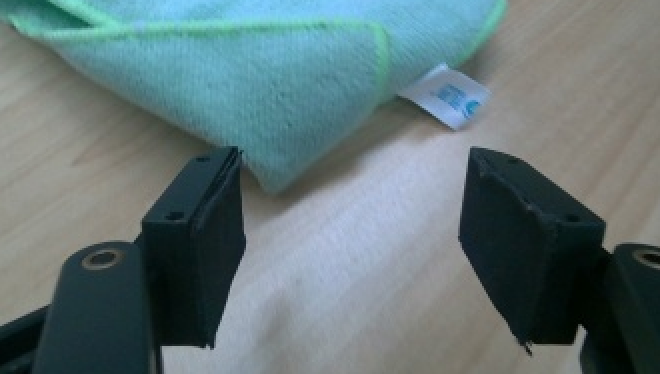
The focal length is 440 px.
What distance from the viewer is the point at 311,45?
15.3 centimetres

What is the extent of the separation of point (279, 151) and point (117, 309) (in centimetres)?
10.1

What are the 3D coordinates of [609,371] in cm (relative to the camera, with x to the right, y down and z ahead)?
(4.5, 2.9, 6.9)

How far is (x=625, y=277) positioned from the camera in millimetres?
68

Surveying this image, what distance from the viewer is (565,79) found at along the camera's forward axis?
19.7cm

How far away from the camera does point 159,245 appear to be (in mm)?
76

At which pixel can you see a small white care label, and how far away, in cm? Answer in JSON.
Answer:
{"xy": [443, 97], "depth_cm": 18.3}

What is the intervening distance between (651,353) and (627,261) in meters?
0.018

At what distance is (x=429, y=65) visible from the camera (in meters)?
0.175

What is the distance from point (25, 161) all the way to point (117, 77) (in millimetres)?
56

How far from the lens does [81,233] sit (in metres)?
0.159

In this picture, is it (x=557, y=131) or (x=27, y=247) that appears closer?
(x=27, y=247)

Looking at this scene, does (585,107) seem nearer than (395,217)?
No

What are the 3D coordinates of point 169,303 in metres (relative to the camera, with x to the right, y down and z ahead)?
(-0.030, 0.021, 0.080)

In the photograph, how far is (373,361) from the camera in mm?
140

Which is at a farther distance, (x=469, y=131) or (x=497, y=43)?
(x=497, y=43)

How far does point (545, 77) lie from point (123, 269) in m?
0.193

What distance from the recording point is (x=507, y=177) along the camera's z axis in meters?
0.092
